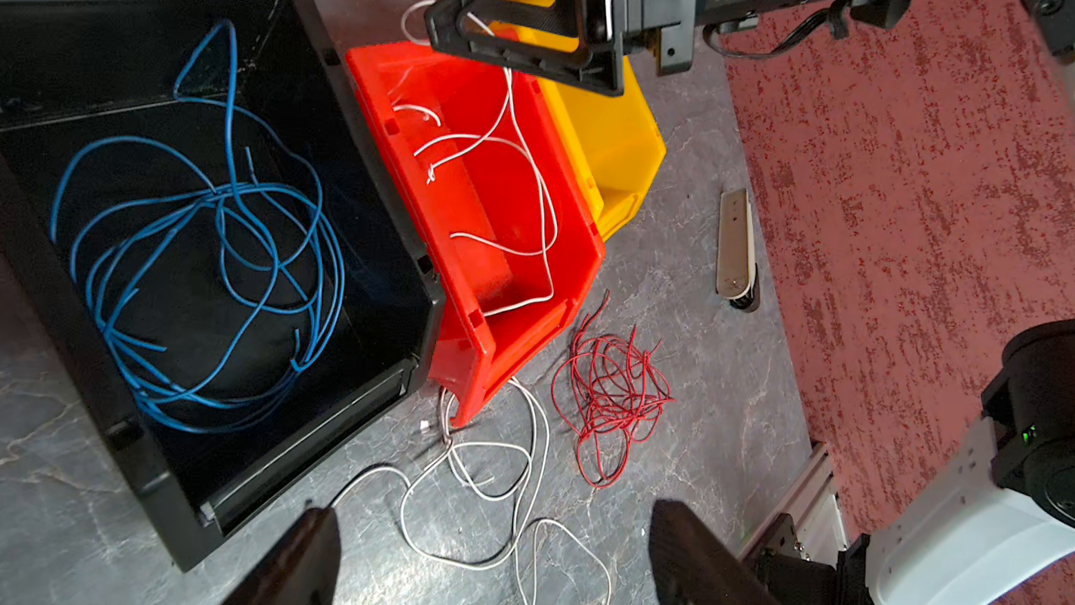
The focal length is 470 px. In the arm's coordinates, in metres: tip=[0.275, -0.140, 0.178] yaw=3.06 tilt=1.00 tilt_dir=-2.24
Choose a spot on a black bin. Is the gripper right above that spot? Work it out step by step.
Black bin: at (42, 61)
Where the gripper would land: (286, 473)
Offset right in the picture ≈ -0.100 m
Offset up in the picture ≈ 0.126 m
Picture right, in the arm's axes = (cos(yaw), sin(yaw)) = (cos(3.06), sin(3.06)) = (-0.997, 0.082)
Picture up, in the arm's axes = (-sin(yaw), cos(yaw)) = (-0.082, -0.997)
Move = offset right * picture right + offset up * picture up = -0.100 * (-0.997, 0.082) + 0.126 * (-0.082, -0.997) = (0.089, -0.134) m
New position = tip + move = (0.275, -0.140) + (0.089, -0.134) = (0.364, -0.274) m
Length of the move = sqrt(0.089^2 + (-0.134)^2) = 0.161 m
Lined up (within 0.02 m)? 0.161 >= 0.02, so no
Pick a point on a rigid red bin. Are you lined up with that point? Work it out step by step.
Rigid red bin: at (479, 199)
Where the gripper would land: (286, 473)
Offset right in the picture ≈ 0.122 m
Offset up in the picture ≈ 0.160 m
Picture right, in the arm's axes = (cos(yaw), sin(yaw)) = (cos(3.06), sin(3.06)) = (-0.997, 0.082)
Picture up, in the arm's axes = (-sin(yaw), cos(yaw)) = (-0.082, -0.997)
Move = offset right * picture right + offset up * picture up = 0.122 * (-0.997, 0.082) + 0.160 * (-0.082, -0.997) = (-0.135, -0.150) m
New position = tip + move = (0.275, -0.140) + (-0.135, -0.150) = (0.140, -0.290) m
Length of the move = sqrt((-0.135)^2 + (-0.150)^2) = 0.202 m
Lined up (within 0.02 m)? 0.202 >= 0.02, so no
